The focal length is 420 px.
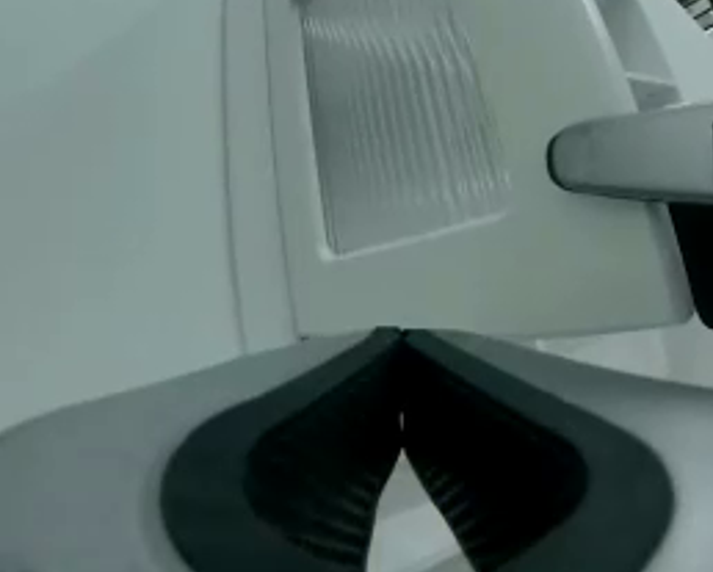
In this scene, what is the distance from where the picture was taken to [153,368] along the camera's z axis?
53.9 cm

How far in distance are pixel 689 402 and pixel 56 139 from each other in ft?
2.171

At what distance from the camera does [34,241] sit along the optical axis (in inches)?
18.96

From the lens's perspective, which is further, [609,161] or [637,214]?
[637,214]

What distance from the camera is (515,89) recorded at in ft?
0.524

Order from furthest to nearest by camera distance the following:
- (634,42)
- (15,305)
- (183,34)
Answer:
(634,42) → (183,34) → (15,305)

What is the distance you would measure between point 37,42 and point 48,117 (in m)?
0.126

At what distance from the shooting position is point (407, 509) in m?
0.536

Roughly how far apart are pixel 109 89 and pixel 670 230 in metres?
0.658

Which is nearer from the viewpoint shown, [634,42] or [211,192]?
[211,192]

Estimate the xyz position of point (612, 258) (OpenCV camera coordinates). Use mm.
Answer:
(102, -6, 154)

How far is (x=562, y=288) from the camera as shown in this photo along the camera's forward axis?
6.55 inches

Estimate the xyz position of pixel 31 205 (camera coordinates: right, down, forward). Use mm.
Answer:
(-426, -73, 478)

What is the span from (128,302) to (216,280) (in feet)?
0.388

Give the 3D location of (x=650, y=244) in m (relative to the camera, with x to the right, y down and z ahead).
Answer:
(0.111, -0.009, 0.140)

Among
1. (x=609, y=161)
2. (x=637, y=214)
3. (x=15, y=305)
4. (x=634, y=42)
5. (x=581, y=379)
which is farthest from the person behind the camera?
(x=634, y=42)

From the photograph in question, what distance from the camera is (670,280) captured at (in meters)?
0.139

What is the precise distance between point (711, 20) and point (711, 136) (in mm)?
4775

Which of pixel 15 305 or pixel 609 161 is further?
pixel 15 305

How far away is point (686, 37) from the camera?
54.56 inches

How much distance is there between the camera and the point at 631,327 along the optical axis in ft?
0.507

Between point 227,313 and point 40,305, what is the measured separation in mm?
242

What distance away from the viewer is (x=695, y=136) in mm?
91
